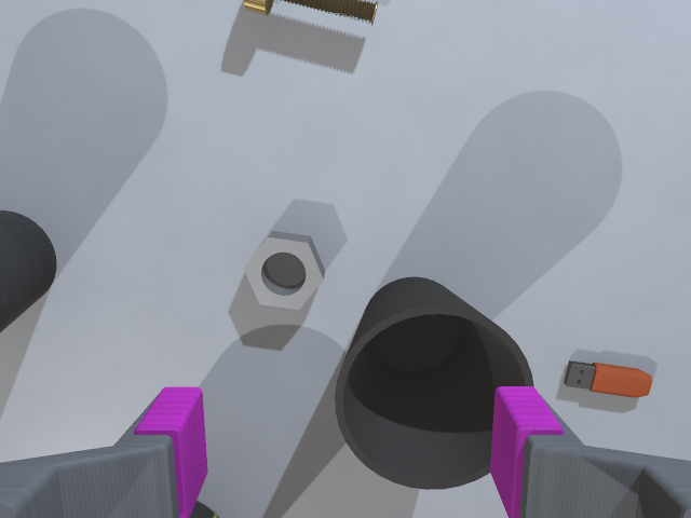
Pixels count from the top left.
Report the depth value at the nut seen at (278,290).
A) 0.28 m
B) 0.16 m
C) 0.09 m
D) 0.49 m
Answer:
A)
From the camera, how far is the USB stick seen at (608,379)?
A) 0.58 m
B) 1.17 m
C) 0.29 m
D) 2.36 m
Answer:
C)
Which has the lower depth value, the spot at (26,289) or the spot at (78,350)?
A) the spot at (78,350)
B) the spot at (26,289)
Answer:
B)
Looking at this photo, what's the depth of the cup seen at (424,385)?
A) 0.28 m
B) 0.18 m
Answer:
A)
